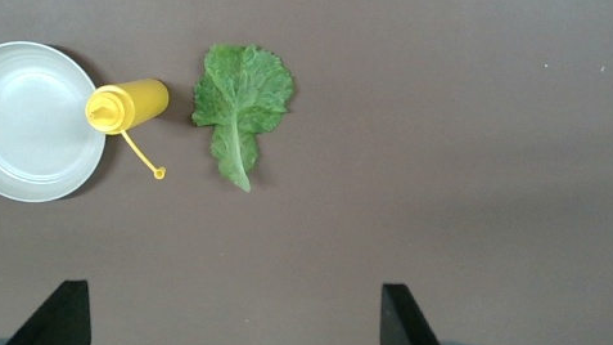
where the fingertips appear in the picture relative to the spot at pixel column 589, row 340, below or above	above
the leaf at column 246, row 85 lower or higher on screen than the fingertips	higher
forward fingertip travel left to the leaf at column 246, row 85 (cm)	43.2
